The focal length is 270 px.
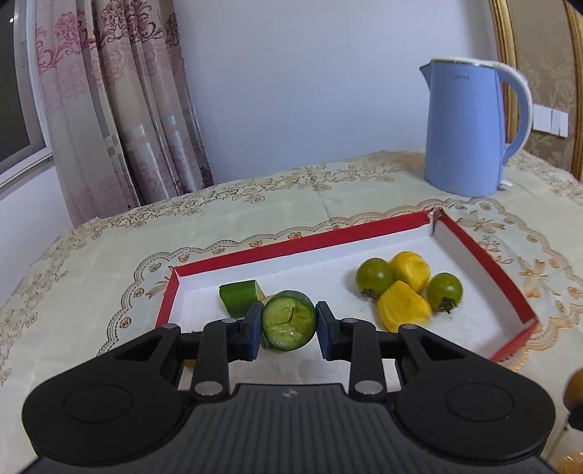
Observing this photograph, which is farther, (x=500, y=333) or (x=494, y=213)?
(x=494, y=213)

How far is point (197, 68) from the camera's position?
3.295 feet

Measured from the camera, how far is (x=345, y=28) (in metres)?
0.816

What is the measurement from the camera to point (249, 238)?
38.0cm

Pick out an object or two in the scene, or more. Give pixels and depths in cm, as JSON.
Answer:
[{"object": "red tray", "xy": [484, 255], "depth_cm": 21.8}, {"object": "green cucumber chunk", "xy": [238, 297], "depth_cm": 23.6}]

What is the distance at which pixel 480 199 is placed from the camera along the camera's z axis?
1.215 ft

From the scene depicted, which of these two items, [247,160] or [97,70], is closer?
[97,70]

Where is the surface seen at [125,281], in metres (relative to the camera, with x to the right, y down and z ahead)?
(-0.236, 0.056, 0.339)

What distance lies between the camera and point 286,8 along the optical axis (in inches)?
31.57

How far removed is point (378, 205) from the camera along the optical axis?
1.296 ft

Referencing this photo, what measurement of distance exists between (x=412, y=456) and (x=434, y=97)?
47.7 centimetres

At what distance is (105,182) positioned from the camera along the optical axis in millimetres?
696

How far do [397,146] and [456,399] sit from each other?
1189 millimetres

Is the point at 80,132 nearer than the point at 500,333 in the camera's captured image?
No

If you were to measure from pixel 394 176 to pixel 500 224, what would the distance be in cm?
22.4

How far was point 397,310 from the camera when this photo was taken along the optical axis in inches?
8.15

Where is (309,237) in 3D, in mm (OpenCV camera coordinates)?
(21, -6, 293)

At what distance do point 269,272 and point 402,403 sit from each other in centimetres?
25.2
